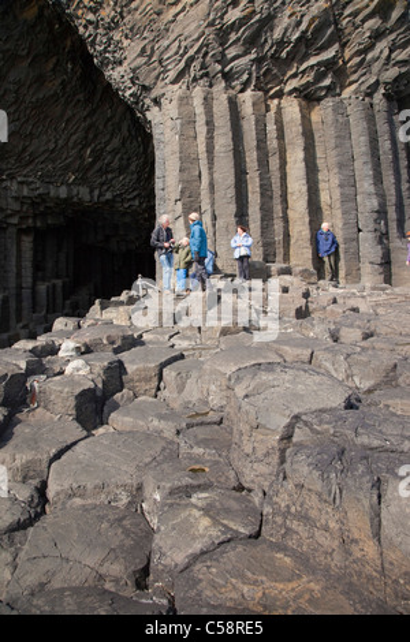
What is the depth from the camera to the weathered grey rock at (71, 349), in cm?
539.1
